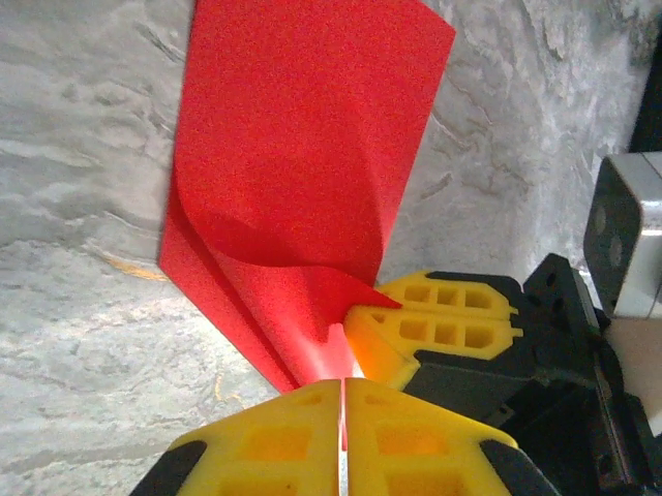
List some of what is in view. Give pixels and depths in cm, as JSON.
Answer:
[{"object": "paper", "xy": [300, 155], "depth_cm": 13.4}]

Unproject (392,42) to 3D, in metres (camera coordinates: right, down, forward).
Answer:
(0.020, -0.073, 0.144)

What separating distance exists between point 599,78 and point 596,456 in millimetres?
275

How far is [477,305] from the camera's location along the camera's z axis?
0.166 m

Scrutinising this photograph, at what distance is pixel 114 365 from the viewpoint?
0.373 ft

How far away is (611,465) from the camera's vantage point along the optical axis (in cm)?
12.2

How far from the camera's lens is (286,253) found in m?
0.143

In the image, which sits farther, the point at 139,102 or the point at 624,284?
the point at 624,284

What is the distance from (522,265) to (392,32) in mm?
216

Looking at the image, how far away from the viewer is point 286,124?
127mm

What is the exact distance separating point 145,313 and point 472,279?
0.125 meters

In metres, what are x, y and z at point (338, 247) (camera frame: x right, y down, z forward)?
(0.001, 0.000, 0.159)

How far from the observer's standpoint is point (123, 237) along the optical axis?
105mm

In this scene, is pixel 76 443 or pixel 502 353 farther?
pixel 502 353

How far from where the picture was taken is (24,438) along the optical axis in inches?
4.07

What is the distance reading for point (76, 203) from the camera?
0.095 m

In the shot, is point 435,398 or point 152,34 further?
point 435,398

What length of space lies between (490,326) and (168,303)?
0.111 metres
